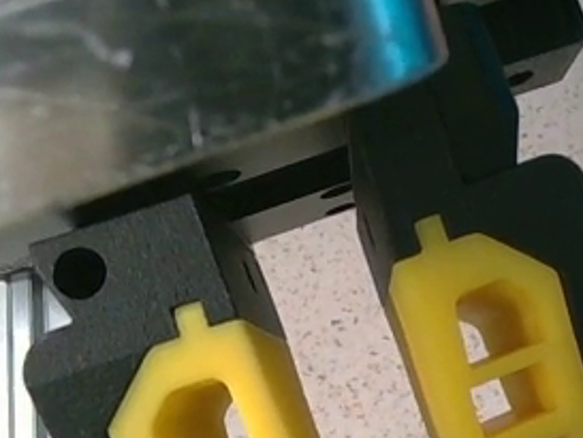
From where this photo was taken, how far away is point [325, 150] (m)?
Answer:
It's about 0.128 metres away.
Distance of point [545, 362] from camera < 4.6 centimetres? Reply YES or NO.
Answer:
NO
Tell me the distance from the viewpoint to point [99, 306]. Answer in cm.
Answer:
About 10.0 centimetres from the camera.
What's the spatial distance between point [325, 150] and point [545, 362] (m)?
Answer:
Best guess: 0.047 metres.
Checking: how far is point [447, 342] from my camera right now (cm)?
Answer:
Close to 10.1 centimetres.
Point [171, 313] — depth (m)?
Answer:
Around 0.100 metres.
